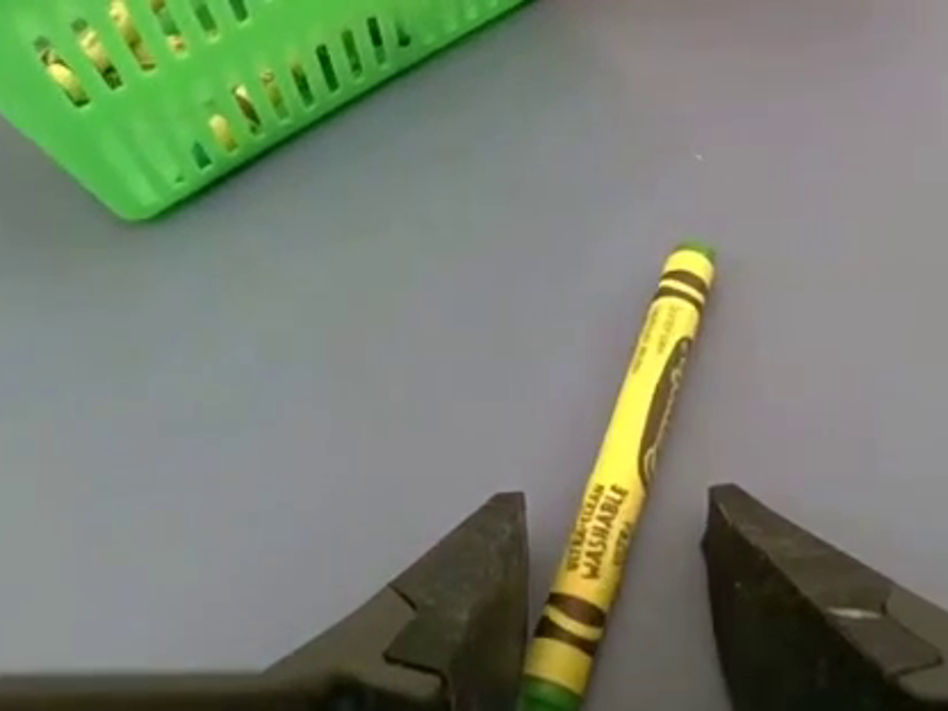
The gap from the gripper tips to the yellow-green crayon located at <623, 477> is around 0.015 meters.
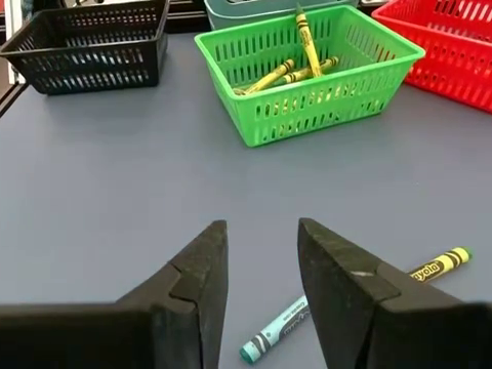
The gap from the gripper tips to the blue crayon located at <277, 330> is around 0.082 meters.
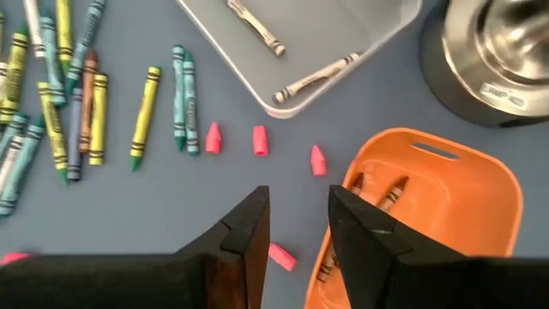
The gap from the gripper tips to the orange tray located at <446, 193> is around 0.172 meters.
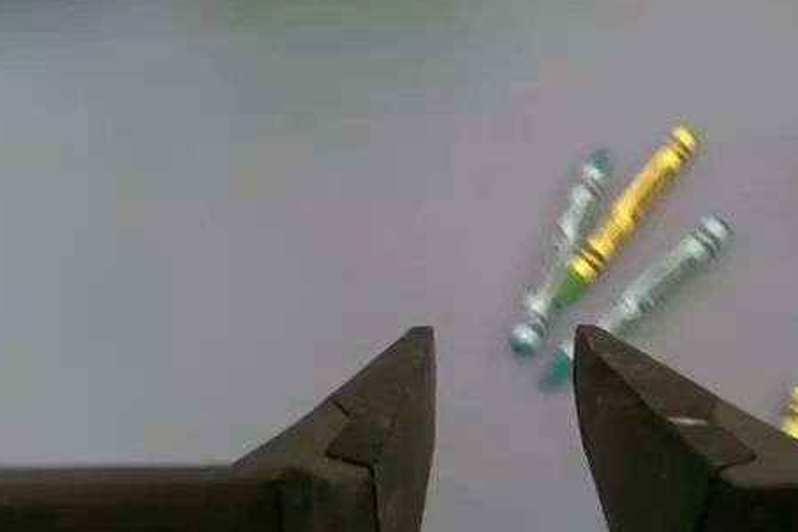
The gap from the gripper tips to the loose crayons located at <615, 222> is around 0.123 meters.
